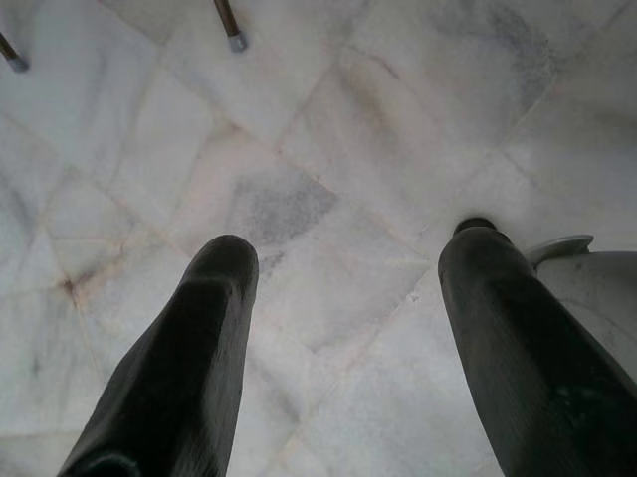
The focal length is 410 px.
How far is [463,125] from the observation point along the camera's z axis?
57.0 centimetres

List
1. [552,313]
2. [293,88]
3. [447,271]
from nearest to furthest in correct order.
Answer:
[552,313], [447,271], [293,88]

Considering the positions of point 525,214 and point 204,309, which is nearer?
point 204,309

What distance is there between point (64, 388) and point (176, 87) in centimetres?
62.6

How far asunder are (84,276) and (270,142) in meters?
0.442

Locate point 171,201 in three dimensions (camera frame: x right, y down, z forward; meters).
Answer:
(-0.250, -0.067, 0.689)

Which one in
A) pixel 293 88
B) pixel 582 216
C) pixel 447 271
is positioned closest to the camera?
pixel 447 271

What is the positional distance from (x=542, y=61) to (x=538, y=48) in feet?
0.060

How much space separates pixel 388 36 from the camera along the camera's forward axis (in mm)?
584

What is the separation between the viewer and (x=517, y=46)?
1.792 feet

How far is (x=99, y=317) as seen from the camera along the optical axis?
76.3cm

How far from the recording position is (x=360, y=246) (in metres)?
0.623

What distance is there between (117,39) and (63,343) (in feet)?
1.897

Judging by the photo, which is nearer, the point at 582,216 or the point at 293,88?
the point at 582,216

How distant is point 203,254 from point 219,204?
23.41 inches

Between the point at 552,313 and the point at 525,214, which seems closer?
the point at 552,313

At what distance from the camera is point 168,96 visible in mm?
664

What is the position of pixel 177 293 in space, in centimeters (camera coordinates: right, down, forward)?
(-2.5, 1.0, 7.3)

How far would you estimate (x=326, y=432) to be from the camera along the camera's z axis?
669 millimetres

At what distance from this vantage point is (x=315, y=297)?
64.9cm

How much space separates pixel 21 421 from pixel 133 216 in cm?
53.4

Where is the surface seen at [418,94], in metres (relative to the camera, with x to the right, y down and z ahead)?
(0.142, -0.210, 0.581)

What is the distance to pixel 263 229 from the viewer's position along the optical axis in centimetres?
65.6
